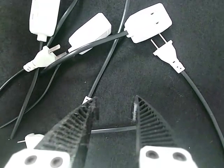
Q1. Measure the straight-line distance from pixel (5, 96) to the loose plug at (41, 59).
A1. approximately 7 cm

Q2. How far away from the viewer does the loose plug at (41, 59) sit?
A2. approximately 18 cm

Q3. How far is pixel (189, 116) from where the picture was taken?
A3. approximately 19 cm

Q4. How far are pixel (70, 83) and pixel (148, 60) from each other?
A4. approximately 10 cm

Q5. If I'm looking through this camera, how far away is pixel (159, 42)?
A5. approximately 20 cm

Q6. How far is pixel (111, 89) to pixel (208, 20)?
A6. approximately 15 cm

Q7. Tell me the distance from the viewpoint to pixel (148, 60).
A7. approximately 20 cm

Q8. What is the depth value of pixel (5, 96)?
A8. approximately 20 cm

